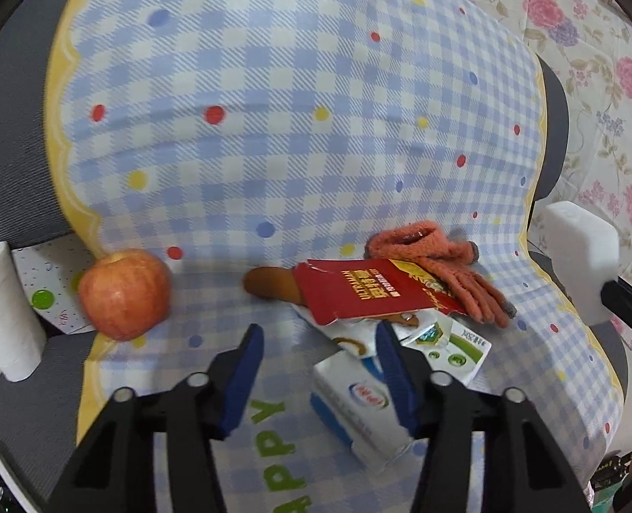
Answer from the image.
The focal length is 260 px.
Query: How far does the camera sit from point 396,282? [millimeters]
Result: 208 mm
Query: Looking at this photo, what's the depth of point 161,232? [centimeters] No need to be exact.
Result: 19 cm
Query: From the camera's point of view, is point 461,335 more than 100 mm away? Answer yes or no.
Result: yes
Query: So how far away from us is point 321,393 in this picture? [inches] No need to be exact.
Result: 5 in
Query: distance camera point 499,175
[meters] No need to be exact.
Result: 0.28 m
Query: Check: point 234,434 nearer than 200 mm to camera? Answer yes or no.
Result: yes
